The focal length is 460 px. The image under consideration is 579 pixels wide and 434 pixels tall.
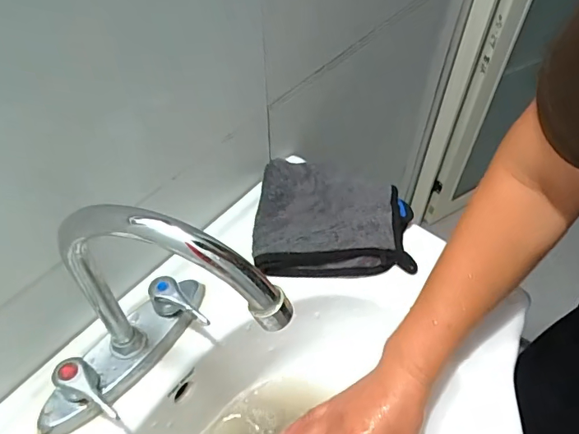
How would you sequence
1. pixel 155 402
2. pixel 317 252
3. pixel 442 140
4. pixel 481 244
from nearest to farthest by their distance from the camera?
pixel 481 244 < pixel 155 402 < pixel 317 252 < pixel 442 140

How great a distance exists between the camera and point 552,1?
39.16 inches

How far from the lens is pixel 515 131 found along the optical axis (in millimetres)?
367

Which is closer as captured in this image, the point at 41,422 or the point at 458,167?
the point at 41,422

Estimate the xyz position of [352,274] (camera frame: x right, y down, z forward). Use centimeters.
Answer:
(7.2, 6.5, 51.5)

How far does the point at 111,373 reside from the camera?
0.424m

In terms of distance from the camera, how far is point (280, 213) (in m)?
0.543

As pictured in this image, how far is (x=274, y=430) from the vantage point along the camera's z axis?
0.502m

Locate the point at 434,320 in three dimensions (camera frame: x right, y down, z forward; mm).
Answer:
(130, 92, 397)

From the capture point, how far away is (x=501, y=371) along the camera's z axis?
45.0 centimetres

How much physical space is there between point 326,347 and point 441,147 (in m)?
0.895

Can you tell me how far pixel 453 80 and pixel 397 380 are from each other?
888mm

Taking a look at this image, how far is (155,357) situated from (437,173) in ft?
3.592

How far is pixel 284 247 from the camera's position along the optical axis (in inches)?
20.10

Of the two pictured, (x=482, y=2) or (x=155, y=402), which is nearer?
(x=155, y=402)

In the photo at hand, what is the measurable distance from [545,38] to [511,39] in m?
0.125

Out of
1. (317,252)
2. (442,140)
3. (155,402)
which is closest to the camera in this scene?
(155,402)

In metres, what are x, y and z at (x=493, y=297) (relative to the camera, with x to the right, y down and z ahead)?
(0.183, 0.072, 0.395)

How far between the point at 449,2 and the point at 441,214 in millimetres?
744

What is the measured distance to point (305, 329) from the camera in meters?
0.520

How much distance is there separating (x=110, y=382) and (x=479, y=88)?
1.055 meters

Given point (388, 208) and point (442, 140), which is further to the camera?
point (442, 140)

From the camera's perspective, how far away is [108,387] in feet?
1.365
